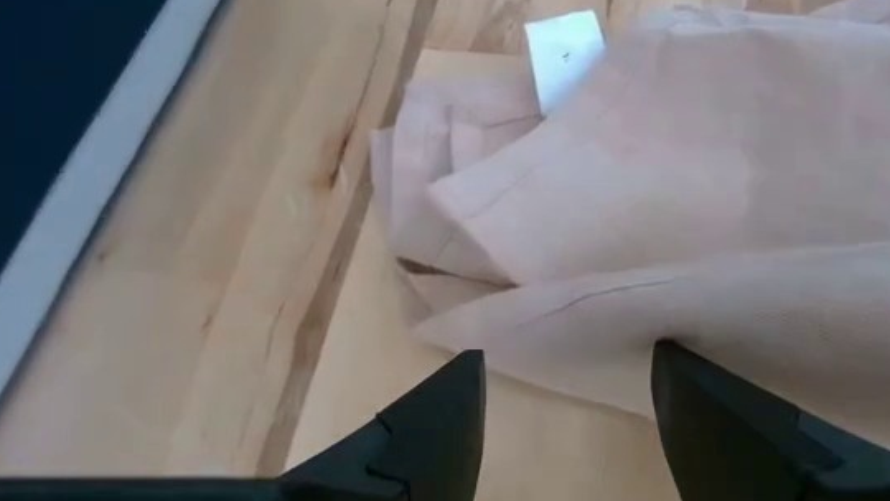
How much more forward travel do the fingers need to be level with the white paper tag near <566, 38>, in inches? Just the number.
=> 4.3
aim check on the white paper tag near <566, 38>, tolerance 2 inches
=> No.
